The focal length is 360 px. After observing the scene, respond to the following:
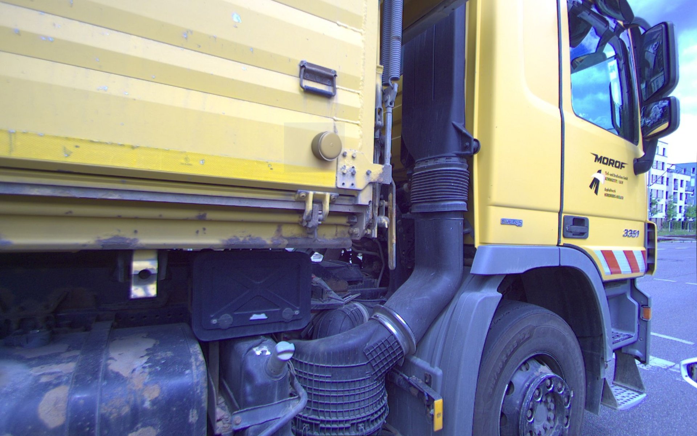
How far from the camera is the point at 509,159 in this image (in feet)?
5.17

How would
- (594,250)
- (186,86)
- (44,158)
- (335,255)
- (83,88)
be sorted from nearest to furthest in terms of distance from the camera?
(44,158)
(83,88)
(186,86)
(594,250)
(335,255)

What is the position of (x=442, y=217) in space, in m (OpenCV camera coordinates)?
(0.40, -0.01, 1.59)

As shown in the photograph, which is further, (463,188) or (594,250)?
(594,250)

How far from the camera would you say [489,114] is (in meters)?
1.66

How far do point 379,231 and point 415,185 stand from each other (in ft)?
2.63

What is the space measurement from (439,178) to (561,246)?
81 centimetres

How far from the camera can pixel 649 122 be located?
2.19 meters

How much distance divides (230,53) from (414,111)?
100 centimetres

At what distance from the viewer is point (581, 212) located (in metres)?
2.04

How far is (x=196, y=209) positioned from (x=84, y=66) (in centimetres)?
56

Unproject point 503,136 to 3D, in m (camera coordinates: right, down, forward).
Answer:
(0.62, -0.33, 1.45)

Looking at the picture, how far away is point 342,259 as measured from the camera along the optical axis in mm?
3264

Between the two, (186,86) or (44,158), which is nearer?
(44,158)

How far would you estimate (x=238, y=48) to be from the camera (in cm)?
107

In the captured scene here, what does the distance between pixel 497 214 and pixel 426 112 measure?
0.58 m

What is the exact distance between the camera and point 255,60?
108cm

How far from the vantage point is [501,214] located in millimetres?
1710

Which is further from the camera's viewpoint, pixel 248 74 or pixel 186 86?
pixel 186 86

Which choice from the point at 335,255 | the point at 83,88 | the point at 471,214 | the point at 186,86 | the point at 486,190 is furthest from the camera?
the point at 335,255

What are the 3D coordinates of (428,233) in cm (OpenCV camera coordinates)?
(36, 6, 168)

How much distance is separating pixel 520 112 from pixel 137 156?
165cm

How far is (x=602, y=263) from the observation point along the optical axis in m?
2.21
